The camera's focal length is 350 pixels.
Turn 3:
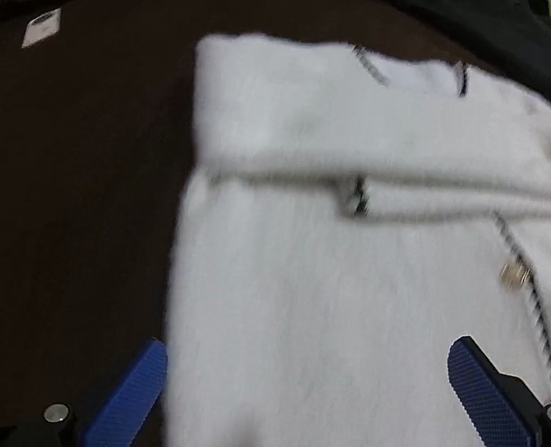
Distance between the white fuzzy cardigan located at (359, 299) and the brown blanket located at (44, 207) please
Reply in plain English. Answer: Between the white fuzzy cardigan located at (359, 299) and the brown blanket located at (44, 207), the distance is 26.8 centimetres.
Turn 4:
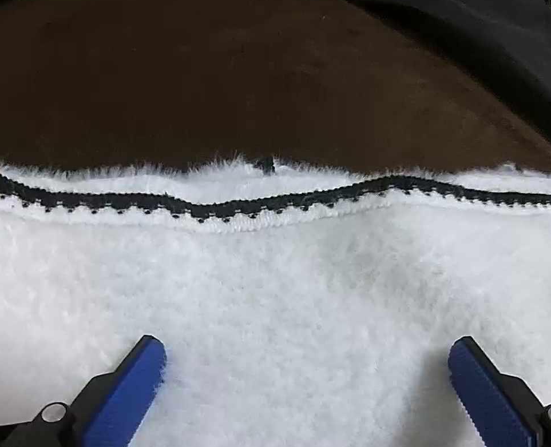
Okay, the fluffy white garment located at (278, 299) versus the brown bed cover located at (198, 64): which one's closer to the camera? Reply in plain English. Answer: Of the fluffy white garment located at (278, 299) and the brown bed cover located at (198, 64), nearest the camera position is the fluffy white garment.
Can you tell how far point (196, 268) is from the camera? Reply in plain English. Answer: Point (196, 268) lies at roughly 12.8 centimetres from the camera.
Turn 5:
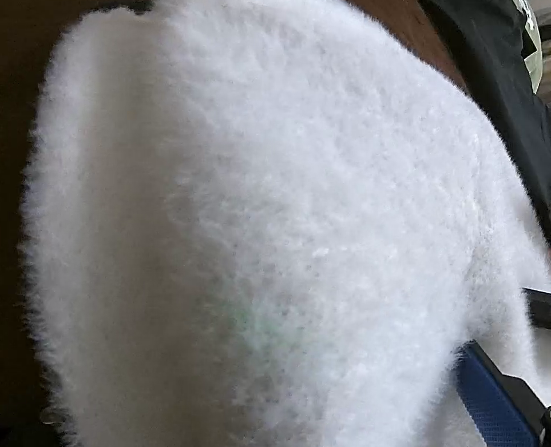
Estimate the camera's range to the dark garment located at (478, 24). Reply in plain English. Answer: In camera coordinates, the dark garment located at (478, 24) has a depth of 40.6 centimetres.
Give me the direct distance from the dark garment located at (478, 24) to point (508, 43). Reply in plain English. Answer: The distance separating the dark garment located at (478, 24) and point (508, 43) is roughly 10.9 centimetres.
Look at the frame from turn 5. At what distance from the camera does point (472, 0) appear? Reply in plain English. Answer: Point (472, 0) appears at a camera distance of 40.5 centimetres.
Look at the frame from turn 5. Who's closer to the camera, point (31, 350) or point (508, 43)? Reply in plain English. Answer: Out of point (31, 350) and point (508, 43), closest to the camera is point (31, 350).
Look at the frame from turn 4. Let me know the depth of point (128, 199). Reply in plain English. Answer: From where the picture was taken, point (128, 199) is about 13.6 centimetres away.
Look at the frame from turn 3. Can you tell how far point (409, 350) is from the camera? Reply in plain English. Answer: From where the picture was taken, point (409, 350) is about 19.2 centimetres away.
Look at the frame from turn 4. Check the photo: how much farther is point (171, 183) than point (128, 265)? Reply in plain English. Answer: The offset in depth of point (171, 183) relative to point (128, 265) is 2.3 centimetres.
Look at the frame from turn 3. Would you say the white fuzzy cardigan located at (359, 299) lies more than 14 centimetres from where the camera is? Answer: Yes
